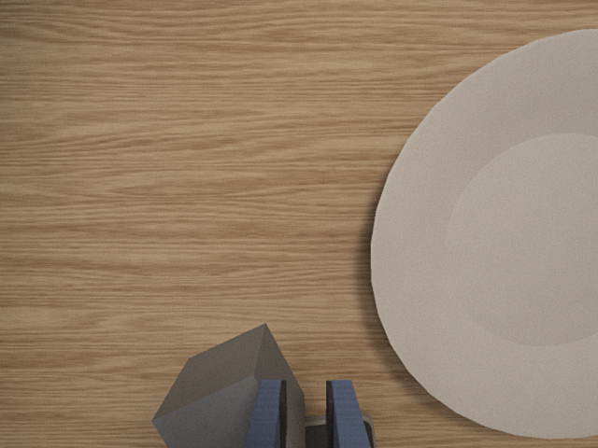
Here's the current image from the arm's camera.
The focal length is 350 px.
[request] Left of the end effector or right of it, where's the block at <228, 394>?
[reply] Left
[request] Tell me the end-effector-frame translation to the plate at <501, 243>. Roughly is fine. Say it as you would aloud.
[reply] Right twelve centimetres, up six centimetres, forward seven centimetres
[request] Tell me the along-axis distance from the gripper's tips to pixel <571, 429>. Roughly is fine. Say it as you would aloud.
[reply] Five centimetres
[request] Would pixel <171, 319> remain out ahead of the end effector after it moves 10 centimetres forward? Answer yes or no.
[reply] No
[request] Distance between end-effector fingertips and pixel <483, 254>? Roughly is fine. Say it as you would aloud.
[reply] Fourteen centimetres
